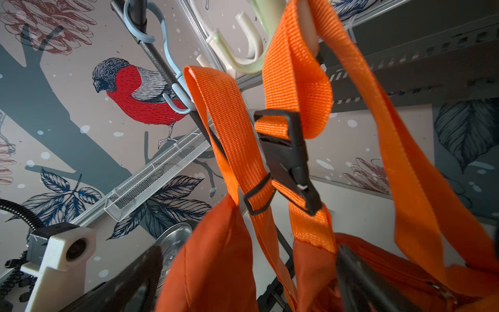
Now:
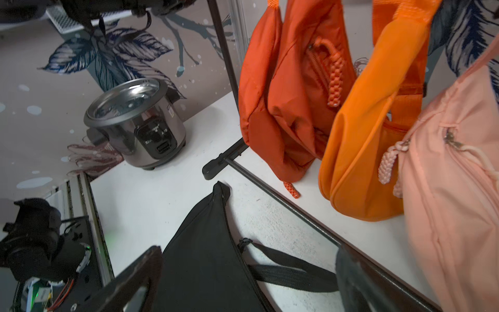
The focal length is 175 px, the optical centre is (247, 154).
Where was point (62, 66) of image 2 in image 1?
[122, 230]
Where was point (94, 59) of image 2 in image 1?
[144, 214]
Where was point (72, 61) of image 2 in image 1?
[129, 223]
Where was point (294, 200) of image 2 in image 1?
out of view
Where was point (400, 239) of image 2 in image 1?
out of view
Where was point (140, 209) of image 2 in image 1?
out of view
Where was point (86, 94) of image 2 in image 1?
[140, 244]
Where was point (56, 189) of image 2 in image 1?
out of view
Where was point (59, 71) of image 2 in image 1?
[120, 235]
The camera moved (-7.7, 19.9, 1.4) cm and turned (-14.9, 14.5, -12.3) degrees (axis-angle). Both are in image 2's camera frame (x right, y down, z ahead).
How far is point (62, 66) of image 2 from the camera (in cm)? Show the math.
In image 1: (122, 230)
Lens distortion: small, but non-square pixels can throw off triangulation
Depth ≈ 45.1 cm
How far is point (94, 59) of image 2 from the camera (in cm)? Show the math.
In image 1: (144, 214)
Lens distortion: small, but non-square pixels can throw off triangulation
Depth ≈ 48.7 cm
